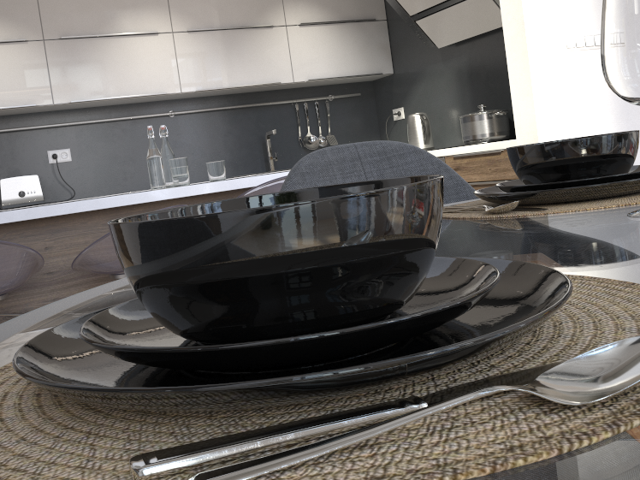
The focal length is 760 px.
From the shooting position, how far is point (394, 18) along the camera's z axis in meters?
5.52

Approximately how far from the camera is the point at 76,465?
250mm

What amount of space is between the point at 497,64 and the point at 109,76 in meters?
2.42

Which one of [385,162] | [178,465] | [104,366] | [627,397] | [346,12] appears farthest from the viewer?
[346,12]

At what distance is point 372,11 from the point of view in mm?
5547

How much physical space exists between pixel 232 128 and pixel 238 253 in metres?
5.24

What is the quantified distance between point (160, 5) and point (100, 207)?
2585mm

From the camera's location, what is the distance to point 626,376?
260 millimetres

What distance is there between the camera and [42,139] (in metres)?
4.86

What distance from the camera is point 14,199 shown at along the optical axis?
15.2 ft

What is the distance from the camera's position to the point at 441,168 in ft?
4.86

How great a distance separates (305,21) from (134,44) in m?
1.25

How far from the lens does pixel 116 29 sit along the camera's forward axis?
4.74 meters

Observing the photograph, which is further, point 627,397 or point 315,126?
point 315,126

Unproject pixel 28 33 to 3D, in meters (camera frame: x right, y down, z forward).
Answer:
(-1.78, -1.26, 4.50)

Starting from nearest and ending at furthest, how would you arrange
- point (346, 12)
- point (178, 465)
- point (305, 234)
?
point (178, 465) < point (305, 234) < point (346, 12)

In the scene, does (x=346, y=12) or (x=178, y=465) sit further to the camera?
(x=346, y=12)

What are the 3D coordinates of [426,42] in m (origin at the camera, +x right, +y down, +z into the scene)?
(0.71, -1.31, 5.03)

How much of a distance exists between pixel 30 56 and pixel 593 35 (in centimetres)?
319

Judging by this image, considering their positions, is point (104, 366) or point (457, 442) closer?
point (457, 442)

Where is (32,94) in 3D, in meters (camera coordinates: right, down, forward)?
(-1.75, -0.89, 4.53)

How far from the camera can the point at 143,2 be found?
189 inches

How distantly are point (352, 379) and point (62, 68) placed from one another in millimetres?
4766
